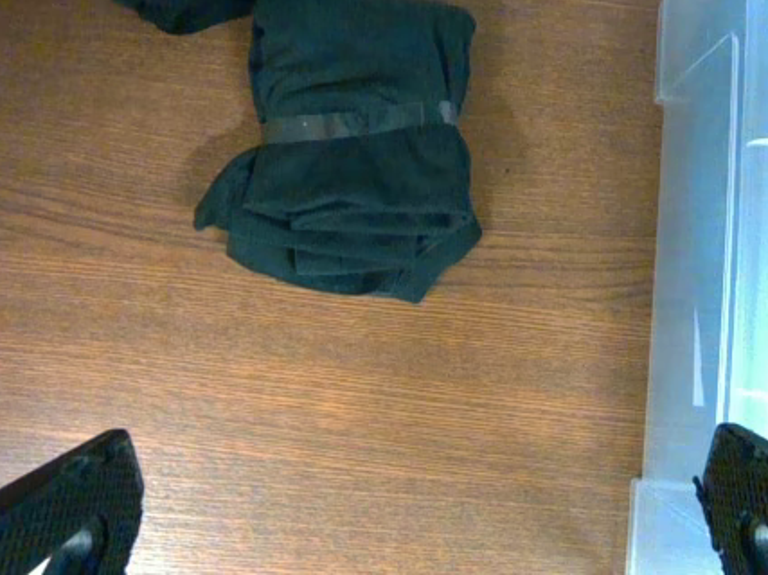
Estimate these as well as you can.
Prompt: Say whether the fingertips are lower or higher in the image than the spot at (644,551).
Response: The fingertips are higher in the image.

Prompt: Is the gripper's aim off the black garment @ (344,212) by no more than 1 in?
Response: No

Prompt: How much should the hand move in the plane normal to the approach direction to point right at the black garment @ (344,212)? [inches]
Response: Shift 1.6 in left and 1.4 in down.

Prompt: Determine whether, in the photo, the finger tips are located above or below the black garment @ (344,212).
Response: In the photo, the finger tips are below the black garment @ (344,212).

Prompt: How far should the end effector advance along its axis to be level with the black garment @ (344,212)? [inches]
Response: Something like 7.6 in.

